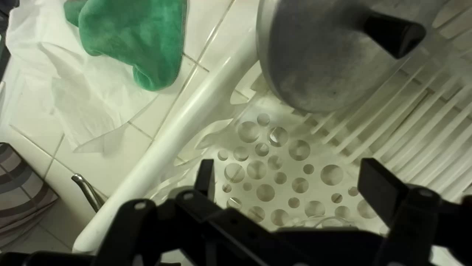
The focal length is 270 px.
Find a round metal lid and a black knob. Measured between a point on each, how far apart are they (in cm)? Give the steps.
Round metal lid: pixel (332, 41), depth ≈ 17.8 cm
Black knob: pixel (397, 33), depth ≈ 15.6 cm
Gap in the image plane ≈ 3.0 cm
Depth gap = 17.8 − 15.6 = 2.2 cm
Straight-line distance = √(gap in the image plane² + depth gap²) = √(3.0² + 2.2²) = 3.7 cm
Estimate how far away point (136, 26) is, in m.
0.306
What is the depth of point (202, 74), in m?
0.322
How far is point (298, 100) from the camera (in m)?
0.203
